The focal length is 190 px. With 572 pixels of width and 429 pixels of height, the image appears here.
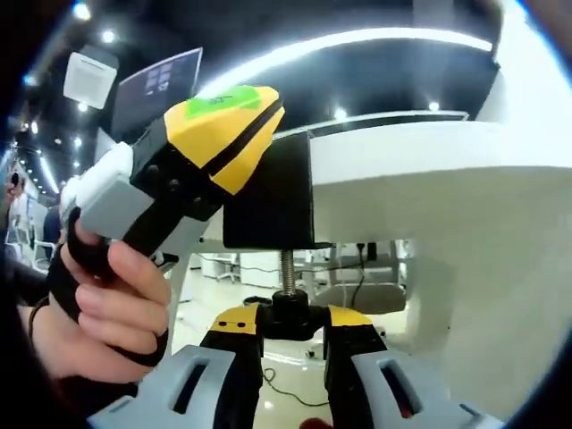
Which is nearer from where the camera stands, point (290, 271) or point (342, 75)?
point (290, 271)

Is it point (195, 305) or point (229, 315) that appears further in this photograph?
point (195, 305)

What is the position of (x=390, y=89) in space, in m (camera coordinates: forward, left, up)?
(2.211, -1.509, 1.974)

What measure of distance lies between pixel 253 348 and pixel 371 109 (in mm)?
3521

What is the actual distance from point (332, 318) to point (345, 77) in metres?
2.987

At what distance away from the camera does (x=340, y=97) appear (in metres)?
2.556

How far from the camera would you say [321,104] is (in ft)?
8.947

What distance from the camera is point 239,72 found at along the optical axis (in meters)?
1.949

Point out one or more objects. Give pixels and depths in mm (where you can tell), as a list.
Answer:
- screw knob (288, 315): 95 mm
- black clamp fixture (273, 201): 95 mm
- white worktop (429, 179)

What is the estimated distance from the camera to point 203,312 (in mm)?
1619

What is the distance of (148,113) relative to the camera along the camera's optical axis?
2.079 feet

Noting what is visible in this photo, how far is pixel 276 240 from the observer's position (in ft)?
0.305

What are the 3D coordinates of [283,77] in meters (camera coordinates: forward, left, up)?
(2.196, 0.155, 1.987)

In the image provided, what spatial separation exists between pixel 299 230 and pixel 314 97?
315.5 cm

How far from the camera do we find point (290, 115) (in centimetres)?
302.6

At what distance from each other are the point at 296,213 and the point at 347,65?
2841mm

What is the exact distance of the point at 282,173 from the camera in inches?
3.77

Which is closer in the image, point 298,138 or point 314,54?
point 298,138
